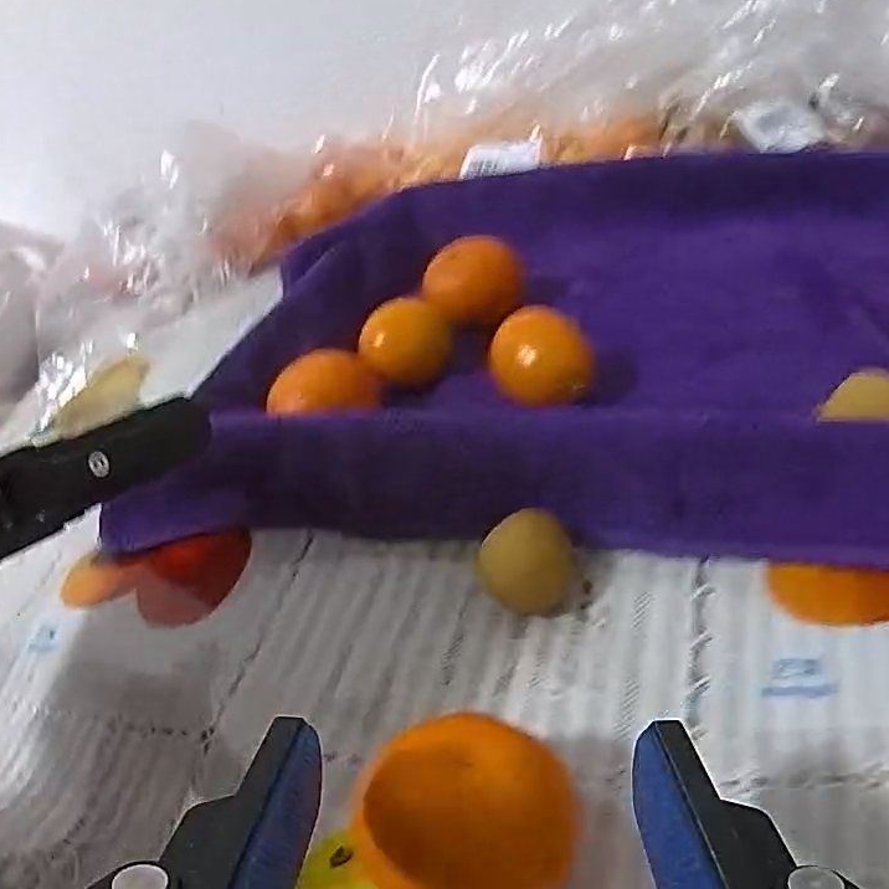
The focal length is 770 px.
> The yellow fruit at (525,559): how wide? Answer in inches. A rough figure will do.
about 1 in
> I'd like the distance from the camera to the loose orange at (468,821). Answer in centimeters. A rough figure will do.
about 12 cm
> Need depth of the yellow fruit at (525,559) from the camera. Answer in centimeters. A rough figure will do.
about 19 cm
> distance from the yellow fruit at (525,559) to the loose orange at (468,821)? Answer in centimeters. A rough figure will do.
about 8 cm
